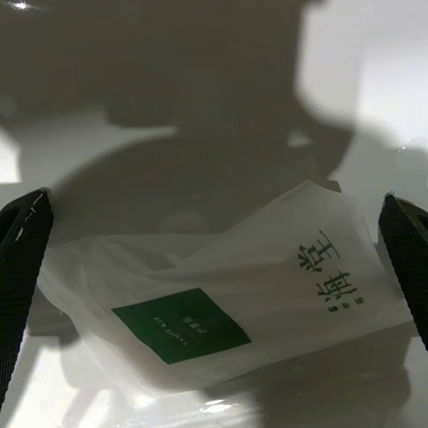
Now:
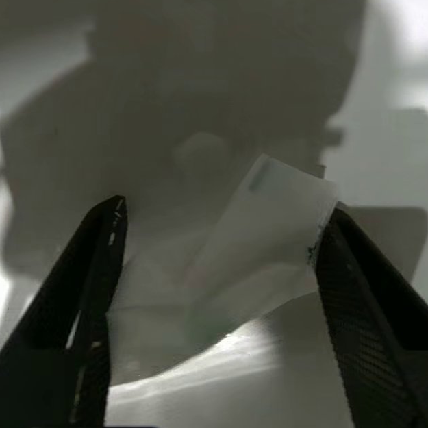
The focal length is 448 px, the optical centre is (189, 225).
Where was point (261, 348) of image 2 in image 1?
[238, 419]
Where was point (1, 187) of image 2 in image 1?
out of view
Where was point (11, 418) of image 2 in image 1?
on the gripper
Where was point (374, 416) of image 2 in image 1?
on the gripper
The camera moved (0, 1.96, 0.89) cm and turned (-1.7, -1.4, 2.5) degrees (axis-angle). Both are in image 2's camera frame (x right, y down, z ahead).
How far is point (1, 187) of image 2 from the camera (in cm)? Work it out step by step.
Same point in image 1: out of view, so can't triangulate
Depth: about 12.3 cm
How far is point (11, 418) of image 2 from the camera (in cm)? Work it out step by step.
Same point in image 1: it moves with the camera, so can't triangulate
Depth: about 6.0 cm
